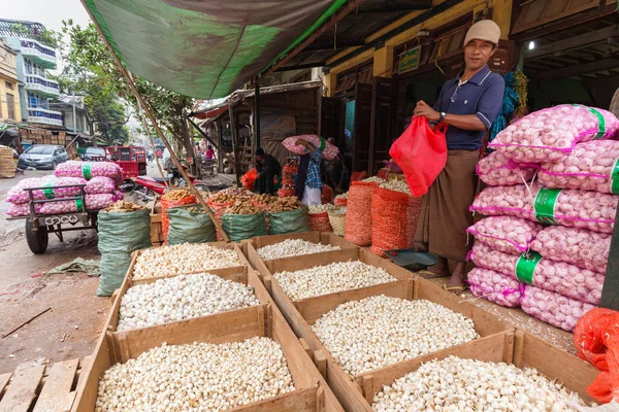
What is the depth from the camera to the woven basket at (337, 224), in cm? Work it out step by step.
Edges: (339, 209), (339, 235)
Actual span across the view ~ 34.0 cm
Span in pixels = 235 - 209 = 26 px
Focal length ~ 330 px
Depth = focal length * actual span / span in pixels = 330 * 34.0 / 26 = 431.5 cm
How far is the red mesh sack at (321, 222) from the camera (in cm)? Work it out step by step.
Edges: (308, 222), (330, 222)
Actual span across the view ~ 30.1 cm
Span in pixels = 330 - 308 = 22 px
Depth = focal length * actual span / span in pixels = 330 * 30.1 / 22 = 451.5 cm
